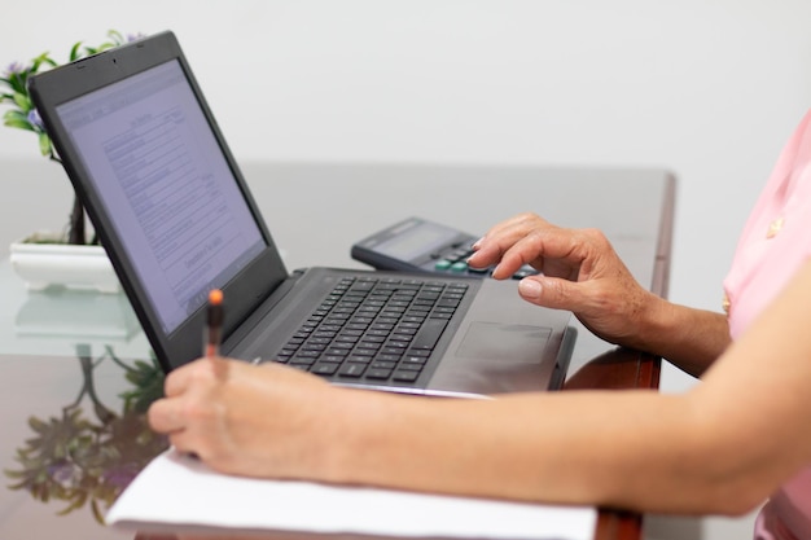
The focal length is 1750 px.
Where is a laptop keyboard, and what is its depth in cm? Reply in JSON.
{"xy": [375, 329], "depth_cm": 129.2}
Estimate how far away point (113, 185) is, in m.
1.20
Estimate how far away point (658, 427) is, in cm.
100.9
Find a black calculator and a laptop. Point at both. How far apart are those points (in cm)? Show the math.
Black calculator: pixel (422, 250), depth ~ 156.9 cm
Laptop: pixel (235, 253), depth ~ 136.9 cm
Difference across the image ~ 14.9 cm
Depth difference = 156.9 - 136.9 = 20.0 cm
Total distance = sqrt(difference across the image**2 + depth difference**2) = sqrt(14.9**2 + 20.0**2) = 24.9 cm
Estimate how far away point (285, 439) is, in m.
1.04
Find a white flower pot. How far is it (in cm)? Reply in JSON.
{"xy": [62, 266], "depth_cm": 151.1}
